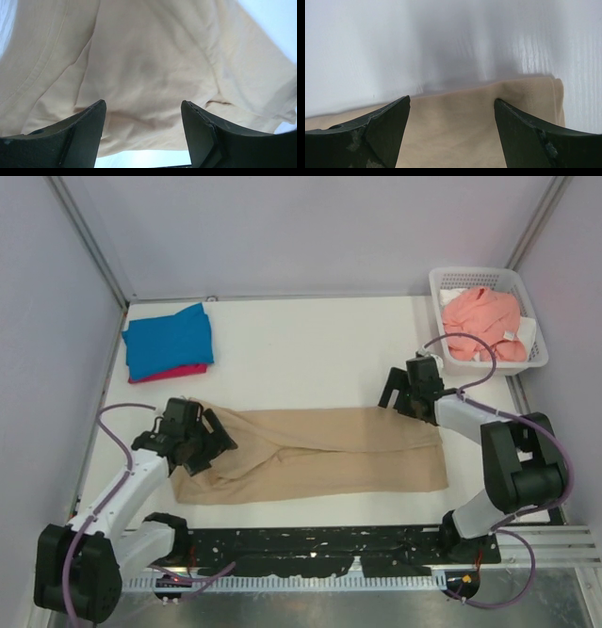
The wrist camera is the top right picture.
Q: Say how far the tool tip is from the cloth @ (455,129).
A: 4.1 cm.
